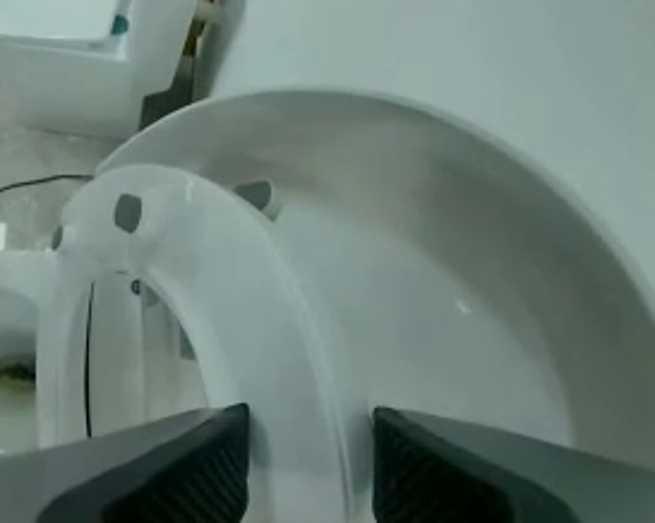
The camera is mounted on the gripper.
The camera sees the spot at (529,104) at a depth of 13.9 cm.
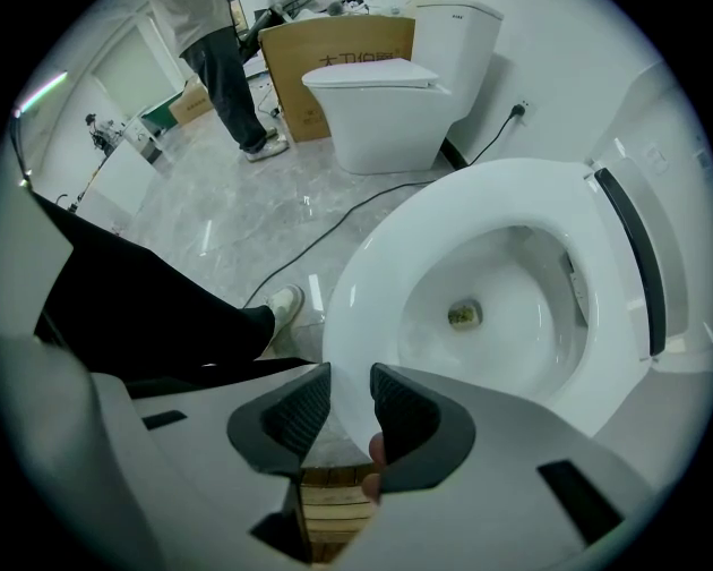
The camera sees the spot at (220,271) at a depth of 59.9 cm.
